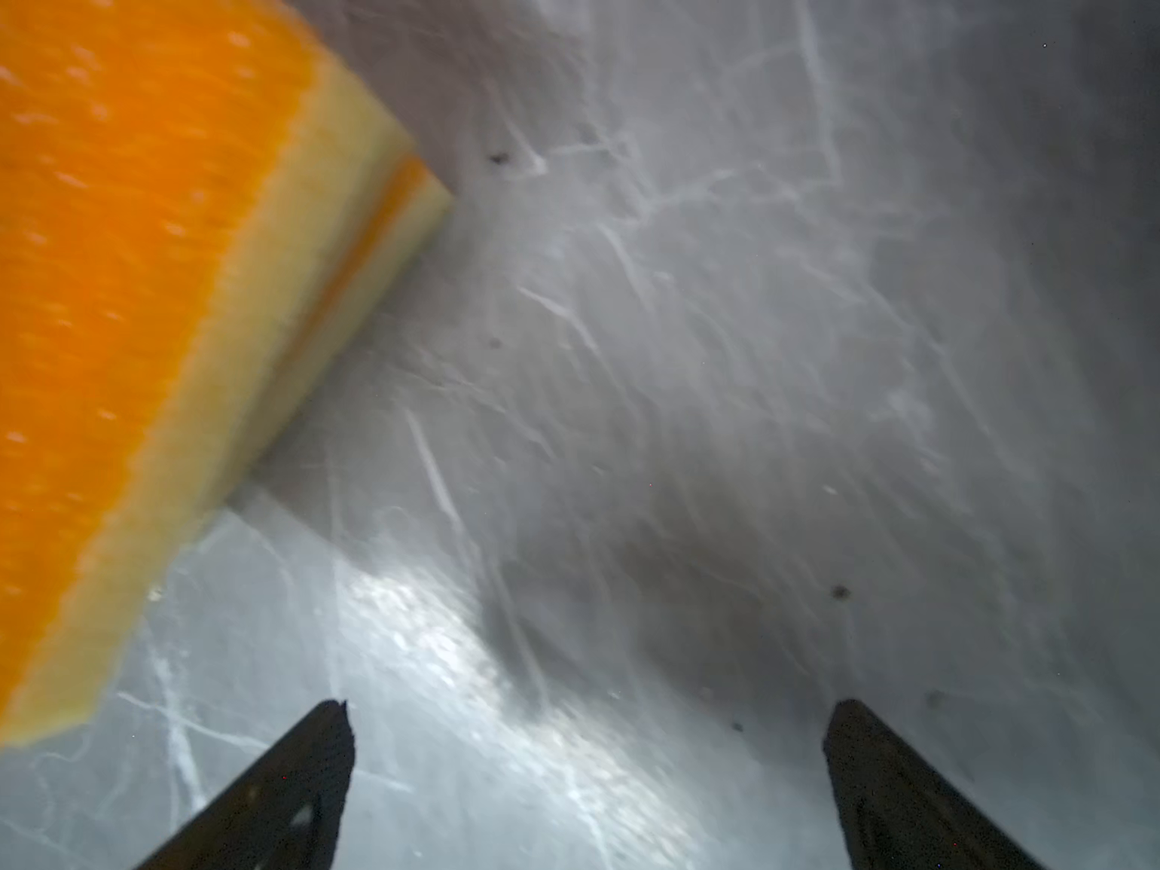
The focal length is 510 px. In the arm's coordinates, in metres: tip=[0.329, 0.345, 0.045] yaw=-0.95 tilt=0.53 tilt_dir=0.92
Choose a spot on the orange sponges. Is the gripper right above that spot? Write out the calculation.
Orange sponges: pixel (61, 314)
Where the gripper would land: (610, 665)
Error right in the picture ≈ -0.068 m
Error up in the picture ≈ 0.067 m
Picture right, in the arm's axes = (cos(yaw), sin(yaw)) = (cos(-0.95), sin(-0.95)) = (0.582, -0.813)
Picture up, in the arm's axes = (-sin(yaw), cos(yaw)) = (0.813, 0.582)
Move = error right * picture right + error up * picture up = -0.068 * (0.582, -0.813) + 0.067 * (0.813, 0.582) = (0.015, 0.094) m
Target = tip + move = (0.329, 0.345) + (0.015, 0.094) = (0.344, 0.439) m
Length of the move = sqrt(0.015^2 + 0.094^2) = 0.095 m
Lined up (within 0.02 m)? 0.095 >= 0.02, so no
